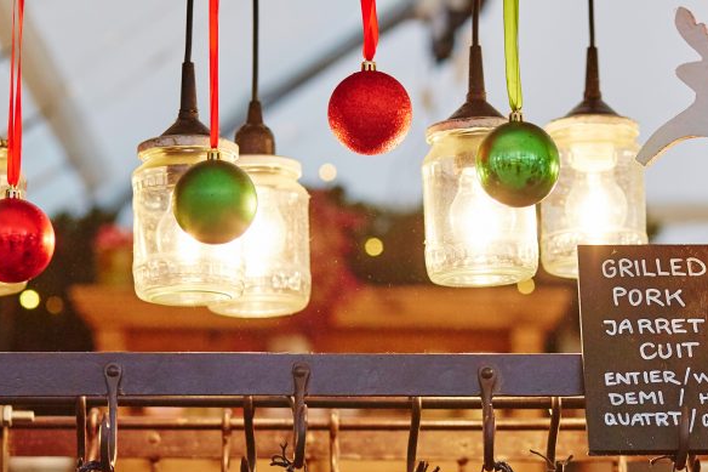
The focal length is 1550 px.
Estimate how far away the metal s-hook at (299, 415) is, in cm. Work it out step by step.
Edges: (301, 361), (301, 468)
Physical span ≈ 15.5 cm
Span in pixels = 468 - 361 = 107 px
Depth = focal length * physical span / span in pixels = 1550 * 15.5 / 107 = 224.5 cm
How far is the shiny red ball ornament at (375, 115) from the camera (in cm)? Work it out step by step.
Edges: (368, 62), (368, 156)
Physical span ≈ 15.0 cm
Span in pixels = 156 - 62 = 94 px
Depth = focal length * physical span / span in pixels = 1550 * 15.0 / 94 = 247.3 cm
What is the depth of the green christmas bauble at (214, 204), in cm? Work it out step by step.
Edges: (216, 153), (216, 245)
Physical span ≈ 13.6 cm
Span in pixels = 245 - 153 = 92 px
Depth = focal length * physical span / span in pixels = 1550 * 13.6 / 92 = 229.1 cm
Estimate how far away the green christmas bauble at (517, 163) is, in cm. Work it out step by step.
Edges: (518, 120), (518, 208)
Physical span ≈ 13.1 cm
Span in pixels = 208 - 120 = 88 px
Depth = focal length * physical span / span in pixels = 1550 * 13.1 / 88 = 230.7 cm
